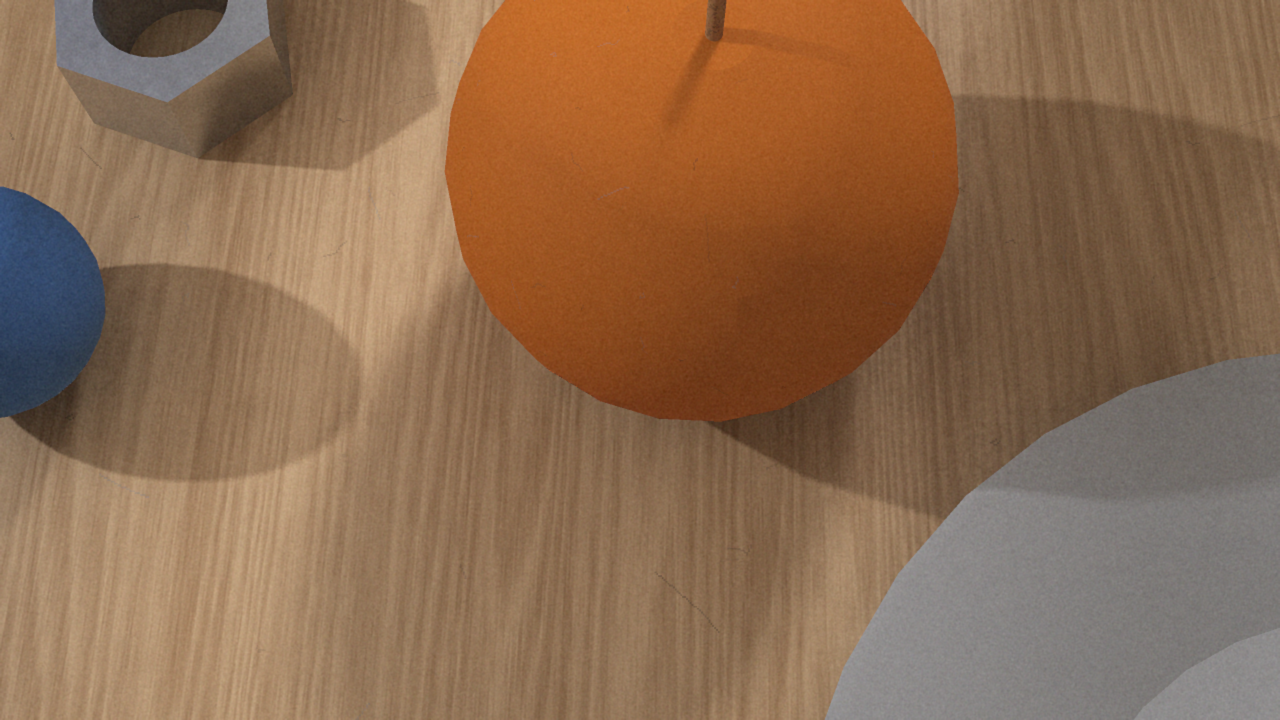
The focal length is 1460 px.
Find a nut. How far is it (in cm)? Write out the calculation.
Location: (180, 85)
Endpoints: (65, 79), (290, 79)
Span in the image = 290 - 65 = 225 px
Real span ≈ 4.0 cm
Depth = focal length · real span / span in the image = 1460 · 4.0 / 225 = 26.0 cm
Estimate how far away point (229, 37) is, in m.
0.267
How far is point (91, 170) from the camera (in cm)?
28.0
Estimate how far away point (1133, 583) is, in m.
0.242
